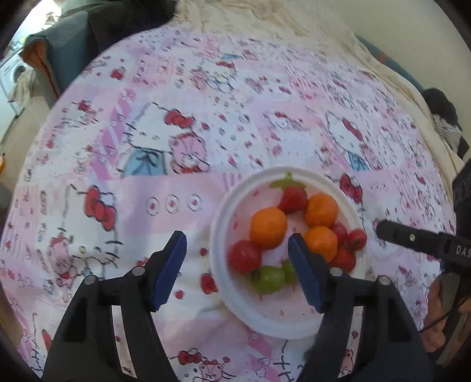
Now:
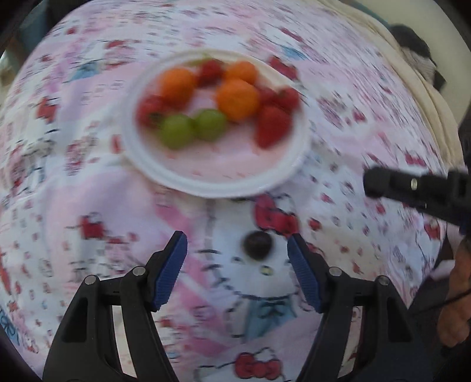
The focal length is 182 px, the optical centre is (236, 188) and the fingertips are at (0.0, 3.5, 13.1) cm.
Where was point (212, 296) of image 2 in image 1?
out of view
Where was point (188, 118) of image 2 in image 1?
[282, 273]
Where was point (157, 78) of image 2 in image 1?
[247, 213]
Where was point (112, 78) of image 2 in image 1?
[186, 189]
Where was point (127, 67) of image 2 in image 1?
[202, 175]
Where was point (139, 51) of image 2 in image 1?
[212, 148]
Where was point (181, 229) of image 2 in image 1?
[264, 351]
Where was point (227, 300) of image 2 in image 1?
out of view
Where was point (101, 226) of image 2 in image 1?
[198, 355]
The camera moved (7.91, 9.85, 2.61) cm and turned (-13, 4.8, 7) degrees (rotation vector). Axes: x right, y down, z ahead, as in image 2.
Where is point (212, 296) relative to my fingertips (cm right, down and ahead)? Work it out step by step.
In image 1: out of view, so can't triangulate
Depth by eye ≈ 11.3 cm
Right of the camera ≈ -1.7 cm
Down from the camera ≈ 7.7 cm
From the fingertips = (right, down, depth) - fingertips = (-1.7, 7.7, 11.3) - (0.0, 3.5, 13.1) = (-1.7, 4.2, -1.8) cm
Between the fingers? no
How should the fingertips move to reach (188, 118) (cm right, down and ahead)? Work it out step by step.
In image 1: (282, 273)
Lens distortion: too large to triangulate
Depth by eye ≈ 14.5 cm
Right of the camera ≈ -4.2 cm
Down from the camera ≈ -6.1 cm
From the fingertips = (right, down, depth) - fingertips = (-4.2, -6.1, 14.5) - (0.0, 3.5, 13.1) = (-4.2, -9.6, 1.4) cm
Between the fingers? no
